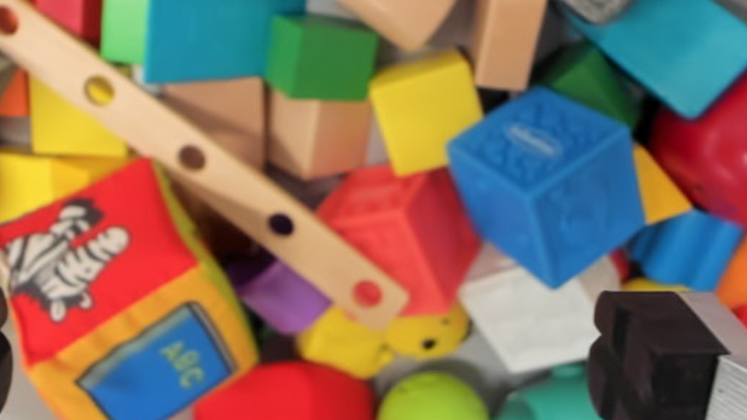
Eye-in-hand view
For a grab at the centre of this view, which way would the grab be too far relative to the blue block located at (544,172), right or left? left
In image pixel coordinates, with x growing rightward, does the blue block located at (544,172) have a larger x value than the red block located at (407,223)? yes
